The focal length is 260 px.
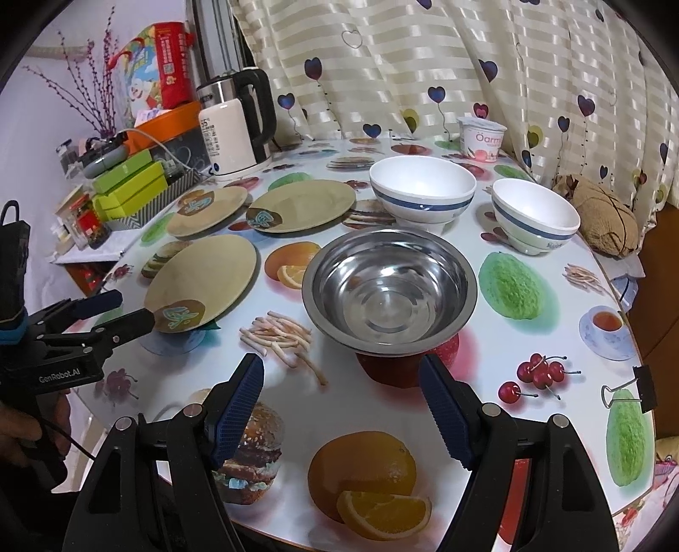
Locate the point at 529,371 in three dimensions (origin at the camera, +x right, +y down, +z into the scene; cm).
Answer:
(14.5, 6.3, 15.3)

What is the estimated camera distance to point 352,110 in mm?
552

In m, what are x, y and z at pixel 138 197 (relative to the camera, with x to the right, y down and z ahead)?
(-0.458, -0.208, 0.437)

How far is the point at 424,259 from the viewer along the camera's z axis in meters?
0.211

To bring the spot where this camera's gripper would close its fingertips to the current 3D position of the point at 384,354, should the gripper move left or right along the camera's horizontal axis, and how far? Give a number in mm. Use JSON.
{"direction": "right", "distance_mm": 25}

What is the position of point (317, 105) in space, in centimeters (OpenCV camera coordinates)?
(-5.7, -48.4, 56.7)

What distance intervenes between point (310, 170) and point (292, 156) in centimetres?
14.9

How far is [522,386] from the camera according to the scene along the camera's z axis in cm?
14.7

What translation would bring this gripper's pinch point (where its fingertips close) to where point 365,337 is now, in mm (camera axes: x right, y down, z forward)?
(18, 0, 63)

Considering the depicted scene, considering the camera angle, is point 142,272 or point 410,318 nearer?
point 410,318

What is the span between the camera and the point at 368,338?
191 millimetres

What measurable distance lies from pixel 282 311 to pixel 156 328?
0.447 ft

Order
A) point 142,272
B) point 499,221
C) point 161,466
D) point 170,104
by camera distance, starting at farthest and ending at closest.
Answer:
point 170,104
point 142,272
point 499,221
point 161,466

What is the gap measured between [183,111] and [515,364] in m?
0.810

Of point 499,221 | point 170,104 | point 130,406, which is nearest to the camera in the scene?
point 130,406

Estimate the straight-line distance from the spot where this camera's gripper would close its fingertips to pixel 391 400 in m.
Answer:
0.059

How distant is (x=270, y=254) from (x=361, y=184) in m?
0.200

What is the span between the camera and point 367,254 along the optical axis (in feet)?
0.731

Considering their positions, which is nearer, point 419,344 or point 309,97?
point 419,344

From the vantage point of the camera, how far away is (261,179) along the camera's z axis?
466mm

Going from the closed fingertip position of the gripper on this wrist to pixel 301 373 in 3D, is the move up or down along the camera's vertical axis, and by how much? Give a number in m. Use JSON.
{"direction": "down", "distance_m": 0.025}

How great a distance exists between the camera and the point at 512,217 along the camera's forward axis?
204mm

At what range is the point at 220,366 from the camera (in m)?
0.193

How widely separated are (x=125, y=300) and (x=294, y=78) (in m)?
0.633

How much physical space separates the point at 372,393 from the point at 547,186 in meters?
0.790

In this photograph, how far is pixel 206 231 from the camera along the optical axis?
0.353 m

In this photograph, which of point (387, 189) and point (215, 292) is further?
point (215, 292)
